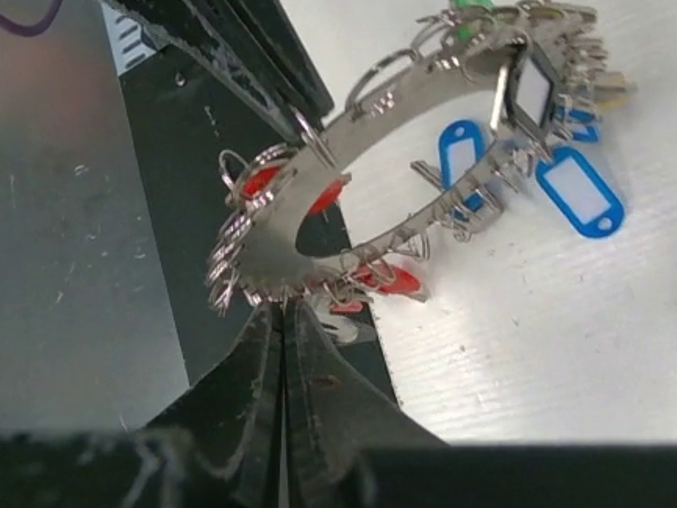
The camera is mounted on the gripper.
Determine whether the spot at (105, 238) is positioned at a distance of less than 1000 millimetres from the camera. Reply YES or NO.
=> YES
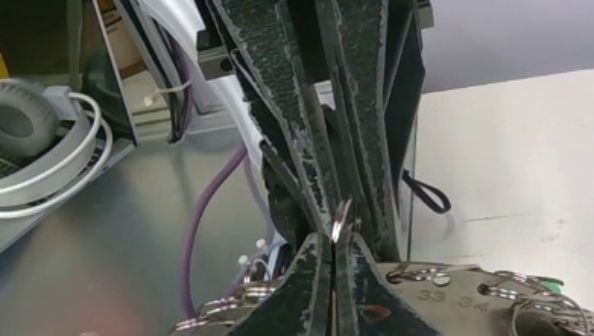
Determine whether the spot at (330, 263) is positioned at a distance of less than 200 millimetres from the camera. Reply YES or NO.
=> YES
